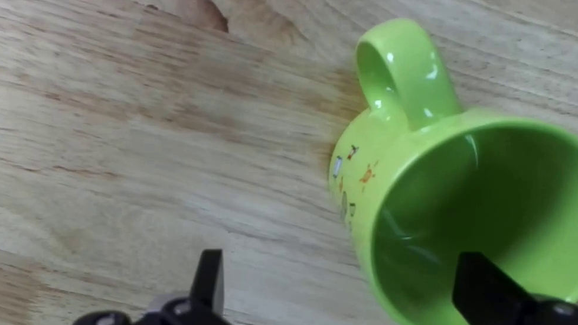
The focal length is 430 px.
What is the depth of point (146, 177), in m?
0.240
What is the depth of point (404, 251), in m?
0.230
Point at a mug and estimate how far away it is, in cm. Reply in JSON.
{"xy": [456, 179], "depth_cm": 23.2}
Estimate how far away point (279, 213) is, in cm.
24.8
